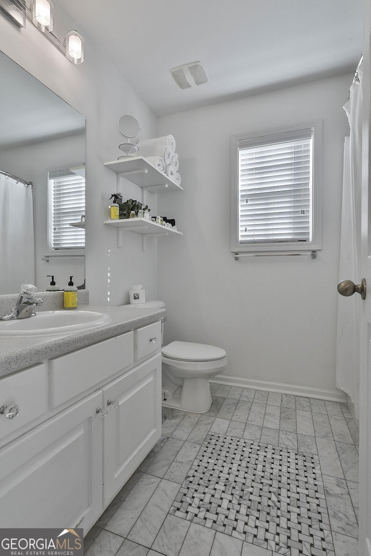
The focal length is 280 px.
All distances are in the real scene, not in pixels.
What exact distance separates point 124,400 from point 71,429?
1.01 feet

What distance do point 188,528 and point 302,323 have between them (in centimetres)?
165

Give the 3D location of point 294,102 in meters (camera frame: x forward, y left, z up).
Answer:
(2.31, -0.89, 1.43)

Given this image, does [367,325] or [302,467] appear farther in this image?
[302,467]

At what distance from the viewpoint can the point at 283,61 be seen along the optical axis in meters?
2.03

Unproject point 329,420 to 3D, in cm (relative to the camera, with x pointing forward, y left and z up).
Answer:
(197, -100, -99)

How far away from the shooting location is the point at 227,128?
2510 millimetres

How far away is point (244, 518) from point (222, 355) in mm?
972

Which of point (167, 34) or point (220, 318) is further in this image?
point (220, 318)

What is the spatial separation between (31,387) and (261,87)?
103 inches

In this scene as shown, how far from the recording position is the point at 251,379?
248cm

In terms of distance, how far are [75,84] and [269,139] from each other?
151cm

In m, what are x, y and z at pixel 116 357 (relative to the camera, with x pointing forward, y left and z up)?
(1.14, 0.28, -0.32)

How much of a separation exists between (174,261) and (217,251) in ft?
1.39

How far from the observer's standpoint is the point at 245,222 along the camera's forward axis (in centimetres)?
247

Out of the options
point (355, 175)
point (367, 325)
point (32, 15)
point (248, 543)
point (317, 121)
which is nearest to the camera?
point (367, 325)

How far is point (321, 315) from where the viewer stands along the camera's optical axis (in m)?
2.28

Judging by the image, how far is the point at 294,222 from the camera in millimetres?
2334

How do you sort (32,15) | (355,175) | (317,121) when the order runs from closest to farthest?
(32,15) → (355,175) → (317,121)

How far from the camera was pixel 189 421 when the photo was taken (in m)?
1.93

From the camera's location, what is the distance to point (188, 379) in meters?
2.09

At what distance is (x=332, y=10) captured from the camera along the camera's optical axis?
64.2 inches

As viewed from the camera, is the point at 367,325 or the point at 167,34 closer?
the point at 367,325
